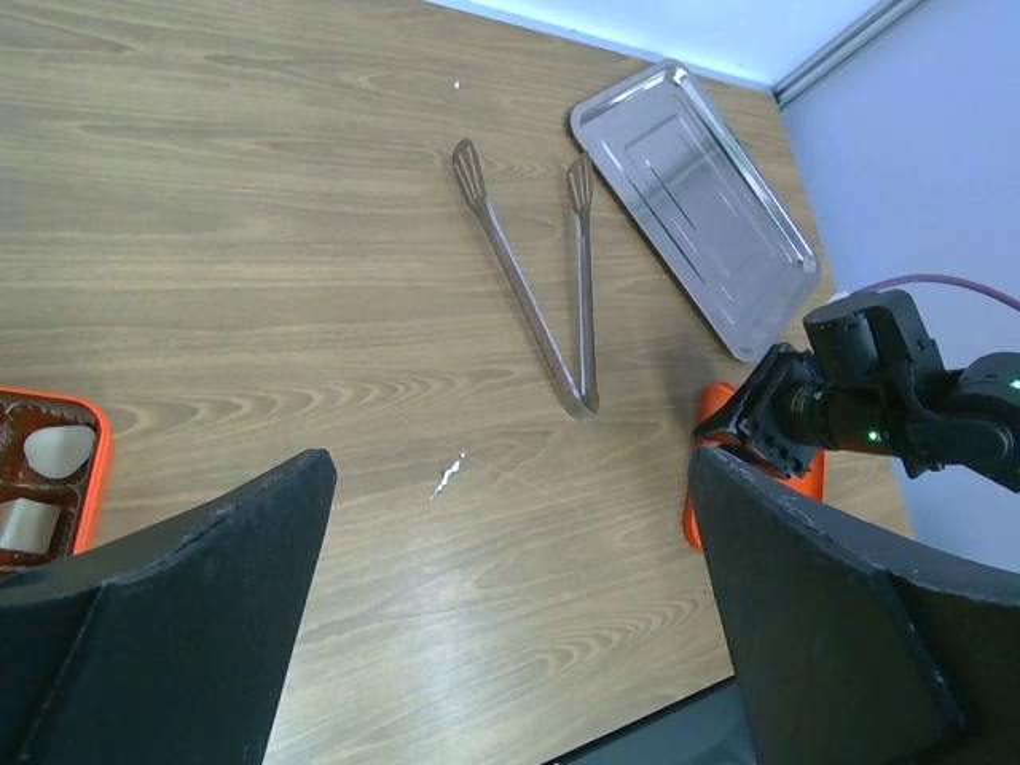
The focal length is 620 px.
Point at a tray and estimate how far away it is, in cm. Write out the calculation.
Position in the image: (657, 139)
Endpoints: (617, 84), (788, 323)
Size in pixels = sqrt((788 - 617)^2 + (323 - 84)^2) = 294 px
True size: about 34.9 cm
Distance = focal length * true size / size in pixels = 620 * 34.9 / 294 = 73.6 cm
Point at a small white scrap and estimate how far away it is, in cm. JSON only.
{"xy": [458, 461], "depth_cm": 50.0}
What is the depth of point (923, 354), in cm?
42.6
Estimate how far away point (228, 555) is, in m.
0.098
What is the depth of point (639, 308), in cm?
64.7
